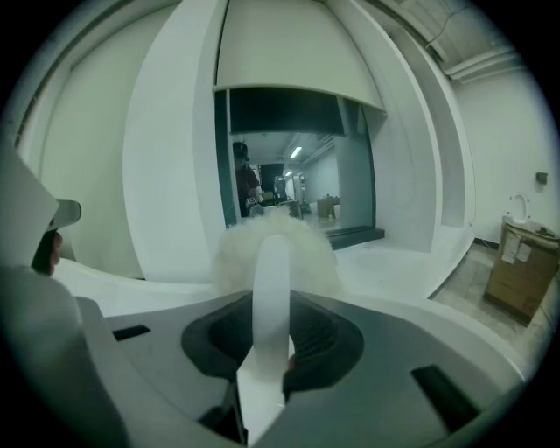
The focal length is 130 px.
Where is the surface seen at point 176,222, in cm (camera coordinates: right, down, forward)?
(-22.8, -0.5, 25.2)

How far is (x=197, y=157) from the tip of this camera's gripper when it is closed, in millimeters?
300

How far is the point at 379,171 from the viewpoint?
632 mm

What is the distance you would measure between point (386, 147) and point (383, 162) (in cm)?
8.5

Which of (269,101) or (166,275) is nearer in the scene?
(166,275)

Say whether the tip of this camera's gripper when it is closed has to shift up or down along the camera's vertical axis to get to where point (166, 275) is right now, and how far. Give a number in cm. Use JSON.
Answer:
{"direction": "down", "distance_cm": 7.4}

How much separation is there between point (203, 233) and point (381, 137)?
3.083 ft

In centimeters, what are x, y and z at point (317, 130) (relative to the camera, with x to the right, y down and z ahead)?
(25.5, -62.0, 74.5)

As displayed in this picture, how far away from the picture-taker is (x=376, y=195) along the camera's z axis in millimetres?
692

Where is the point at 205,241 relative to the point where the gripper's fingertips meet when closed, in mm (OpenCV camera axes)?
(-154, -15, 160)

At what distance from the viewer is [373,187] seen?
0.703 m

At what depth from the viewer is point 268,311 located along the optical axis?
3.46 inches

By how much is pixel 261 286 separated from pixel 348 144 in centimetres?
108.6

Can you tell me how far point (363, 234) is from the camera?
0.672 metres

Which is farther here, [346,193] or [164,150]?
[346,193]

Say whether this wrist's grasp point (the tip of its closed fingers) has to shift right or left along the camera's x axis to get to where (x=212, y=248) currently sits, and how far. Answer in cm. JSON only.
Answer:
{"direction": "left", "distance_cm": 14.7}

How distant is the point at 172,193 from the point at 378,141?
96.3 centimetres

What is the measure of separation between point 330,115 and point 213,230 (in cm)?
102.2

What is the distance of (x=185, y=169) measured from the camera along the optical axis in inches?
9.39

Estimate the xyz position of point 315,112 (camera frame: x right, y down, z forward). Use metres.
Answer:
(0.247, -0.751, 0.708)

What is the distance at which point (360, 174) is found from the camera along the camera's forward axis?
77.6cm

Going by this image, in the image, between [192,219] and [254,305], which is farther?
[192,219]

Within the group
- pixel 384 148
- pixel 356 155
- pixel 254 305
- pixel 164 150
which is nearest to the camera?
pixel 254 305

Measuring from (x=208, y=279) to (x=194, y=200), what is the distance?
18.3 centimetres

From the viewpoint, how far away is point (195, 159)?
24.2cm

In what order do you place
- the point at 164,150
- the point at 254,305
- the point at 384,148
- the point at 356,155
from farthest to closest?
the point at 356,155, the point at 384,148, the point at 164,150, the point at 254,305

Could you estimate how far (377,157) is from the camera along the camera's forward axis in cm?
61.4
